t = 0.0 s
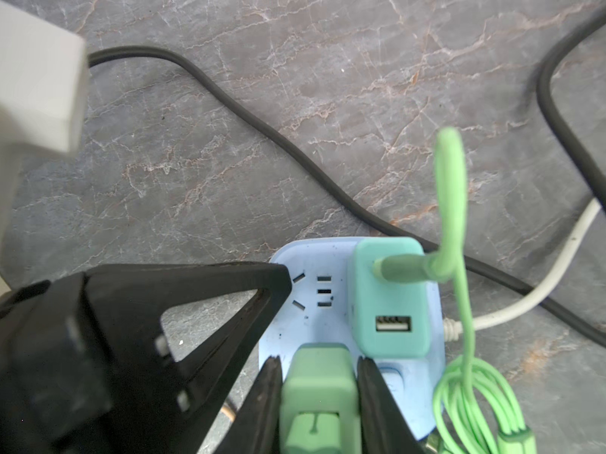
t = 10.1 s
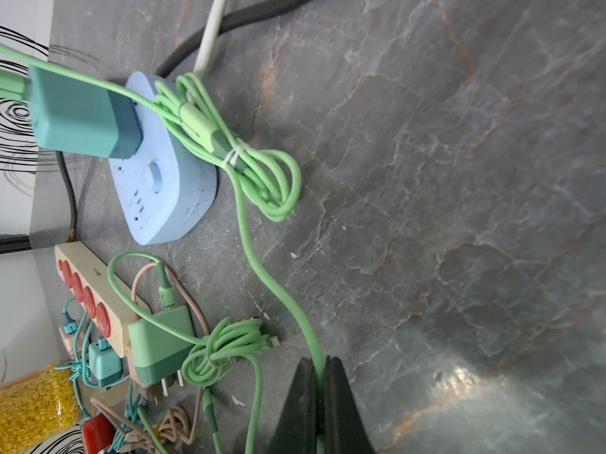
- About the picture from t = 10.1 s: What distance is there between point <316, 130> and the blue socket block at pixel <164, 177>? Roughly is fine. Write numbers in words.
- Ten centimetres.
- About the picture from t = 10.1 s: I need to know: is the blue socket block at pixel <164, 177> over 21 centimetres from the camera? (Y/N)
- N.
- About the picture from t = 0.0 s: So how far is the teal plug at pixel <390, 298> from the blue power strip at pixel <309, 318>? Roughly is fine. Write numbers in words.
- Six centimetres.
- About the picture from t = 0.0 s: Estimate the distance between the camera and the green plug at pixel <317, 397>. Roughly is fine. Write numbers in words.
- Seven centimetres.
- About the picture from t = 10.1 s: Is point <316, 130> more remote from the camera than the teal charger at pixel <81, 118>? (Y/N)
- N.
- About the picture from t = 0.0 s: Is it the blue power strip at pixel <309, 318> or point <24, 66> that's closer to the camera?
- Point <24, 66>.
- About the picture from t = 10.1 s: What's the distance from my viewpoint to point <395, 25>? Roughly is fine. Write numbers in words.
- Ten centimetres.
